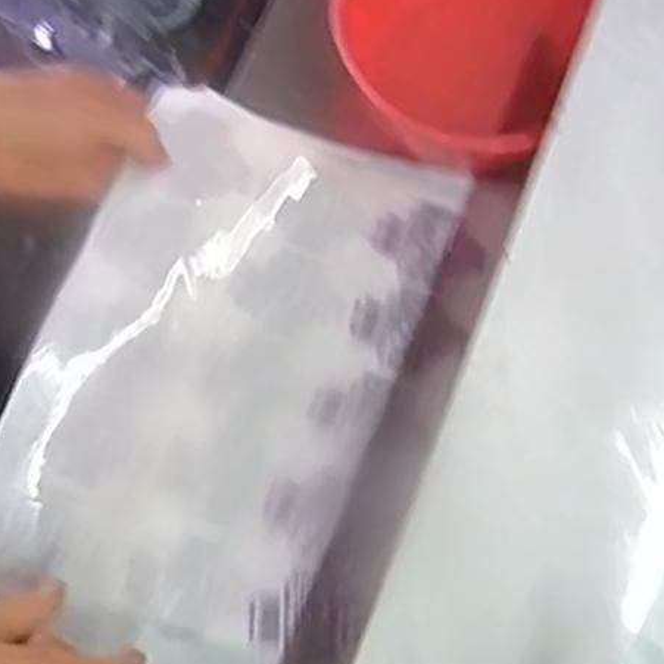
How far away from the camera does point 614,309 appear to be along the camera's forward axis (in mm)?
419

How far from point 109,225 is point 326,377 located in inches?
6.05

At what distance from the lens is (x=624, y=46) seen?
470 mm

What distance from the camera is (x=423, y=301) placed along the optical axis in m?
0.550

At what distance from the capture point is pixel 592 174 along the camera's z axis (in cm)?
44.7

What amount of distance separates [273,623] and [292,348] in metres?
0.160

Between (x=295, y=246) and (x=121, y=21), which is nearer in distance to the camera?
(x=295, y=246)

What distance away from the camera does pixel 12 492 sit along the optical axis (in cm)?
50.6

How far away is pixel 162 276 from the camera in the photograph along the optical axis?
55.3 centimetres

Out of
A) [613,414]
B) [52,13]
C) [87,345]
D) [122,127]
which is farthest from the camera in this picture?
[52,13]

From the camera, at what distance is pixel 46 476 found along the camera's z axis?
0.512 m

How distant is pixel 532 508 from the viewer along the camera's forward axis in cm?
39.9

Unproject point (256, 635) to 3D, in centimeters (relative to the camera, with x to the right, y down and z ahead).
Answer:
(-3.9, 16.6, 49.7)

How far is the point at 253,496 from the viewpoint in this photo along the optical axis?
20.64 inches

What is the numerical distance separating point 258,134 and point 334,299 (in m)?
0.113

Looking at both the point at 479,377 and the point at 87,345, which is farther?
the point at 87,345

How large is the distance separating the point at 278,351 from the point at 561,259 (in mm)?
195

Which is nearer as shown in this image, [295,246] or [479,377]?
[479,377]

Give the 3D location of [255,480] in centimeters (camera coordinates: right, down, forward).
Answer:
(-4.3, 8.7, 52.8)

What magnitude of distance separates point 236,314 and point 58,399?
0.367 feet

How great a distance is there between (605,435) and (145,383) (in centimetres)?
27.4

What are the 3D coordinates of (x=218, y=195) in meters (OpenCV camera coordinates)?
(-0.068, -0.085, 0.553)

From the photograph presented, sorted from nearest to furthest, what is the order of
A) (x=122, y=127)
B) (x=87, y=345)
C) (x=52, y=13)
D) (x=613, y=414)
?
(x=613, y=414) < (x=122, y=127) < (x=87, y=345) < (x=52, y=13)
